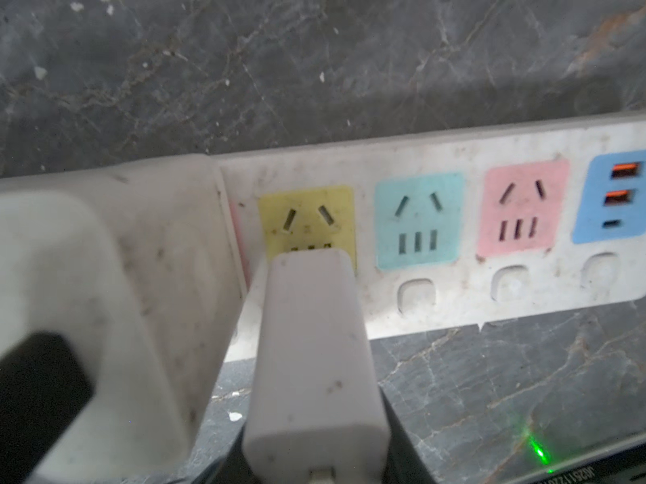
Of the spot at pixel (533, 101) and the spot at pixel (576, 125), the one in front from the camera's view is the spot at pixel (576, 125).
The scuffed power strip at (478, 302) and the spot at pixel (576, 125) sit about 75 millimetres from each other.
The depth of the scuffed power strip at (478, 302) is 122 millimetres.
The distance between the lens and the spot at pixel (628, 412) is 204 millimetres.
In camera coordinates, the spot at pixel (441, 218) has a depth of 107 millimetres.
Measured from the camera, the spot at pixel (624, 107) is 127 millimetres away.
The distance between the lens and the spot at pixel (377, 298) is 116 millimetres.
